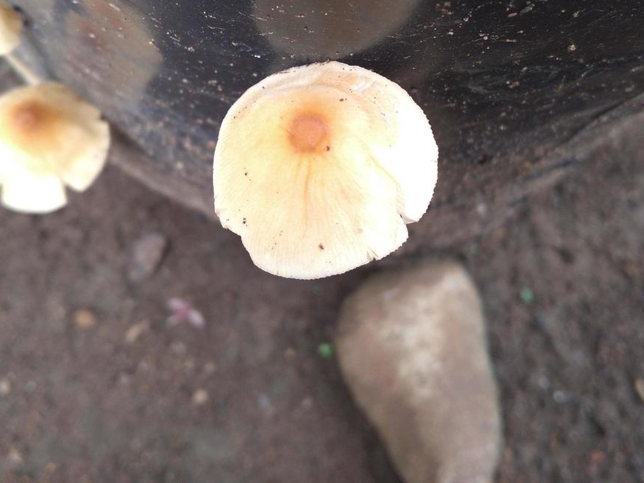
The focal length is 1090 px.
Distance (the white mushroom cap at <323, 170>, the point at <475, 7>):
1.4 inches
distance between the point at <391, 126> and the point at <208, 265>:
6.2 inches
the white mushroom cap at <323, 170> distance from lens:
6.9 inches
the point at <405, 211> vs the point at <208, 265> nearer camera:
The point at <405, 211>
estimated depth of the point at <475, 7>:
6.6 inches
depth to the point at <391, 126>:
6.9 inches
